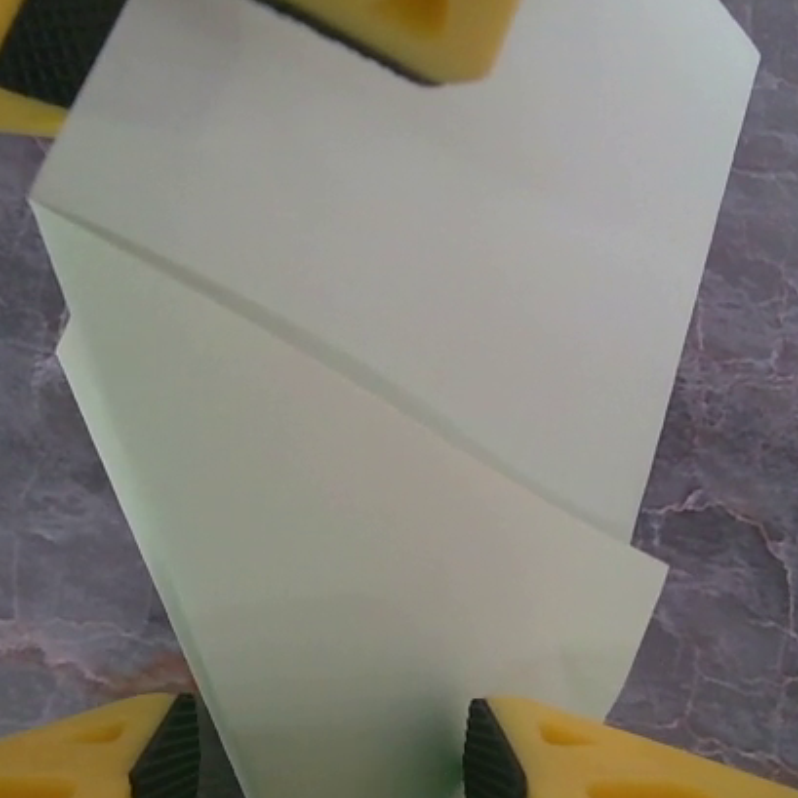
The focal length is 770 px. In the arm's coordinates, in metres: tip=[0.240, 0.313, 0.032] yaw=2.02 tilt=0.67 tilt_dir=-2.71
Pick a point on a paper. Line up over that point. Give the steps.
Paper: at (356, 576)
Spot straight below the gripper: (332, 712)
Error right in the picture ≈ 0.004 m
Error up in the picture ≈ 0.019 m
Picture right, in the arm's axes = (cos(yaw), sin(yaw)) = (cos(2.02), sin(2.02)) = (-0.434, 0.901)
Picture up, in the arm's axes = (-sin(yaw), cos(yaw)) = (-0.901, -0.434)
Move = error right · picture right + error up · picture up = 0.004 · (-0.434, 0.901) + 0.019 · (-0.901, -0.434) = (-0.019, -0.005) m
Target = tip + move = (0.240, 0.313) + (-0.019, -0.005) = (0.221, 0.308) m
Distance to move = √((-0.019)² + (-0.005)²) = 0.01965 m
Lined up to begin with (within 0.02 m)? 0.01965 < 0.02, so yes
